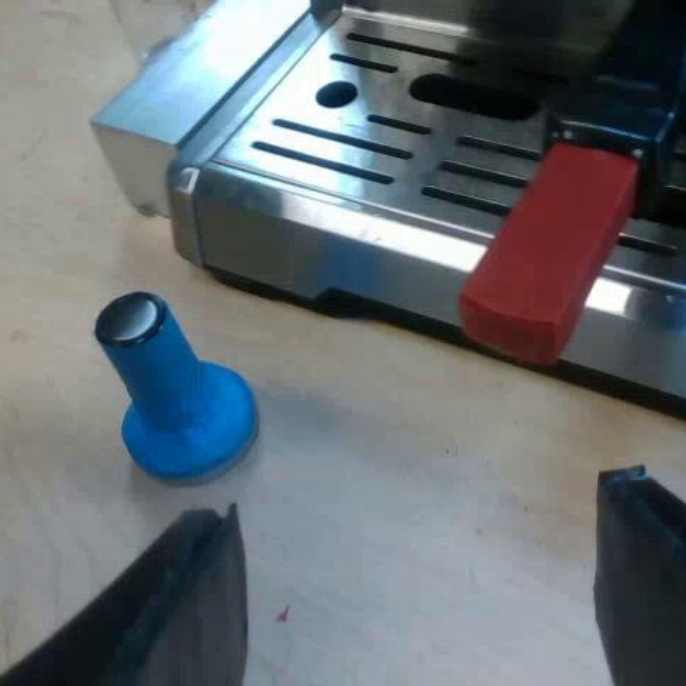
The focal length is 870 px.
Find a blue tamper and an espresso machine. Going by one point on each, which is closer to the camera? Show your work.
Blue tamper: at (190, 422), depth ≈ 31.9 cm
Espresso machine: at (645, 149), depth ≈ 18.1 cm
Comparison: 18.1 < 31.9
Closer: espresso machine
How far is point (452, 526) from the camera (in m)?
0.306
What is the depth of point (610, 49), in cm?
19.7
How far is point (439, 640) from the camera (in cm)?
28.2
